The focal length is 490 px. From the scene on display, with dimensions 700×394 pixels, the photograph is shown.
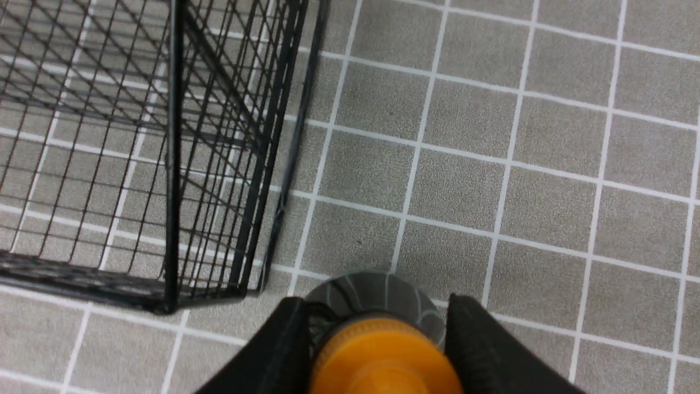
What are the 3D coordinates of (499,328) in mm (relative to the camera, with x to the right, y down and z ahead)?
(27, 24, 98)

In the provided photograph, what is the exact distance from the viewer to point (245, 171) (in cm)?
24.1

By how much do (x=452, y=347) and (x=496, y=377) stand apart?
0.025 m

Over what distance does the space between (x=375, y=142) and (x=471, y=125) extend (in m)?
0.053

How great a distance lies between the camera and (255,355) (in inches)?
3.48

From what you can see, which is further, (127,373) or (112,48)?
(112,48)

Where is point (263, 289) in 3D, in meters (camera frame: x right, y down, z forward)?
(-0.048, 0.042, 0.248)

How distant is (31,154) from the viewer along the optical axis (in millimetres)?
261

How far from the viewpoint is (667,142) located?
0.881 ft

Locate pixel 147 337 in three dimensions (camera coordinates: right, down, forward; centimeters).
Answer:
(-10.4, 6.4, 24.3)

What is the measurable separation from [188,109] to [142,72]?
1.70 inches

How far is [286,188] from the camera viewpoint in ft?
0.847

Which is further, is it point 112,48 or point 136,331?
point 112,48

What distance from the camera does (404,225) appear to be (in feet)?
0.845

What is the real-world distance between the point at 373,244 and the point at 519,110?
4.26 inches

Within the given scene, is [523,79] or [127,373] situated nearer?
[127,373]

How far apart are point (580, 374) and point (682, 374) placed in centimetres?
5.2

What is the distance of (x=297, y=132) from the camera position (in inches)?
10.34

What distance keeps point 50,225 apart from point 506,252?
0.763ft

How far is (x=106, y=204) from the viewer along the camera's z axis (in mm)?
256

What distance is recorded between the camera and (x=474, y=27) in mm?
279
